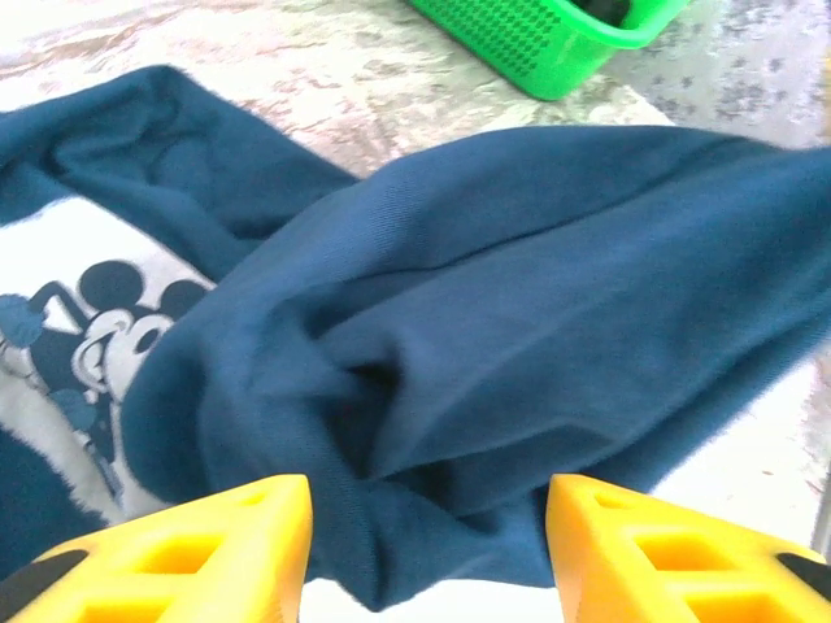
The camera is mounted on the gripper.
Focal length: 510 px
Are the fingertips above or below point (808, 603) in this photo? above
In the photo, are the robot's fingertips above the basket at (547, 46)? no
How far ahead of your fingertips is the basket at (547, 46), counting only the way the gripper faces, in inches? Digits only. 16.4
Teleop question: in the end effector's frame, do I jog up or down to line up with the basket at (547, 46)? up
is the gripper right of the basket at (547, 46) no
